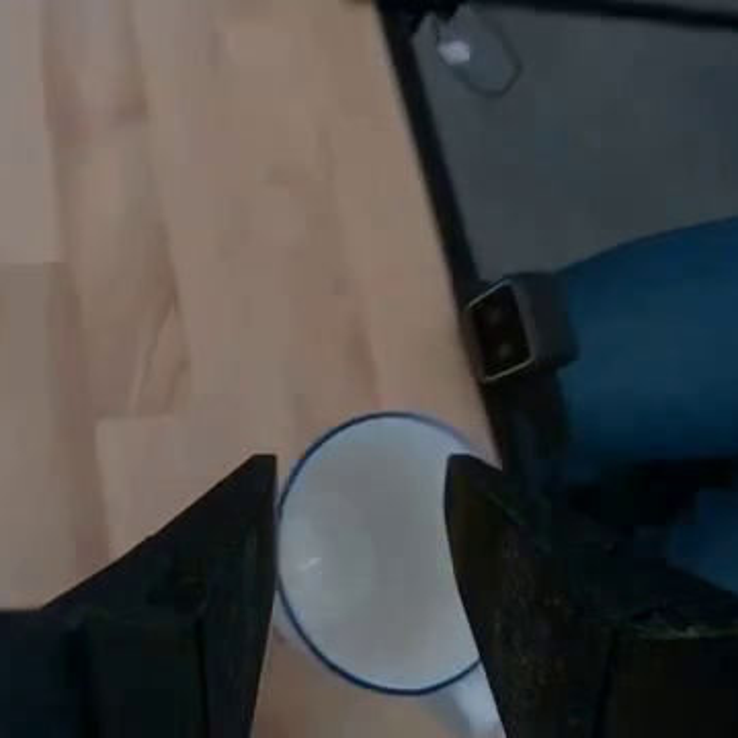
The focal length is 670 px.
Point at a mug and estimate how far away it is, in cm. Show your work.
Pixel: (367, 603)
Edge pixels: (360, 416), (388, 694)
Apparent span = √((388 − 360)² + (694 − 416)²) = 279 px
Real span ≈ 8.5 cm
Depth = focal length × real span / apparent span = 670 × 8.5 / 279 = 20.4 cm
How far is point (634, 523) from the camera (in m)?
0.566
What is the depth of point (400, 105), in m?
0.400
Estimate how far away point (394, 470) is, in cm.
22.1
